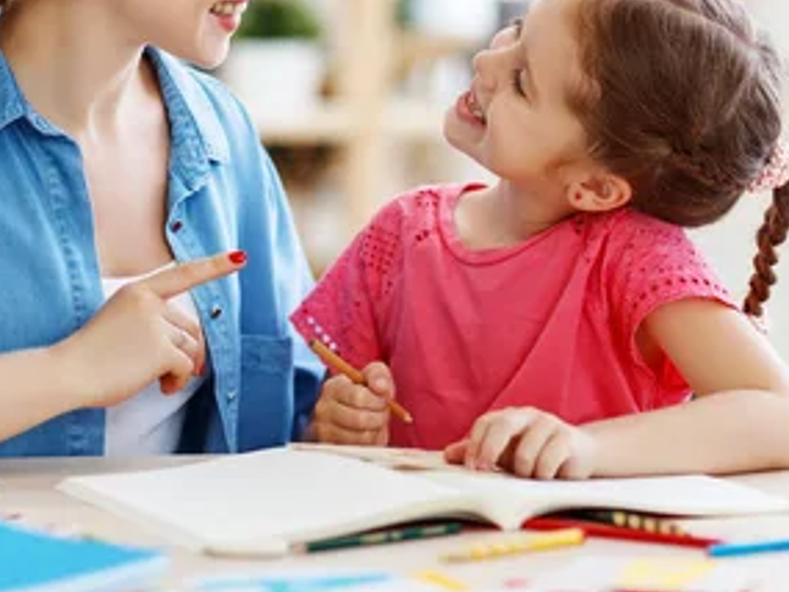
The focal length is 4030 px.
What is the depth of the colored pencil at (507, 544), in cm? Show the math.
Edges: (443, 556), (584, 533)
True size across the view ~ 9.5 cm
Size in the image = sqrt((584 - 443)**2 + (556 - 533)**2) = 143 px
Distance = focal length * true size / size in the image = 4030 * 9.5 / 143 = 267.7 cm
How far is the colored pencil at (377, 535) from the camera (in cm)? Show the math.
Edges: (305, 548), (467, 525)
True size across the view ~ 11.0 cm
Size in the image = sqrt((467 - 305)**2 + (548 - 525)**2) = 164 px
Distance = focal length * true size / size in the image = 4030 * 11.0 / 164 = 270.3 cm
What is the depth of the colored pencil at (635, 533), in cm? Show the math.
Edges: (527, 520), (722, 541)
True size across the view ~ 13.2 cm
Size in the image = sqrt((722 - 527)**2 + (541 - 520)**2) = 196 px
Distance = focal length * true size / size in the image = 4030 * 13.2 / 196 = 271.4 cm
